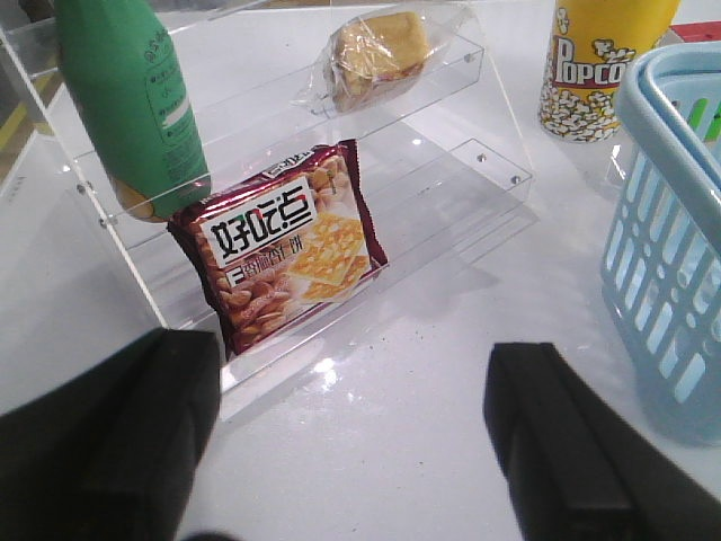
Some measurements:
- range to point (179, 491) (centimetres): 8.6
- point (644, 391) / point (419, 515) distance (centimetres): 18.4
- farther object (point (284, 268) | point (375, 285)): point (375, 285)
- Euclidean point (625, 237)–point (179, 491) (centimetres): 38.3
- point (644, 391) or point (419, 515) in front: point (419, 515)
- estimated 3D distance, point (375, 285) to point (284, 268) (centimetres): 10.2
- point (11, 234) vs point (625, 237) farther: point (11, 234)
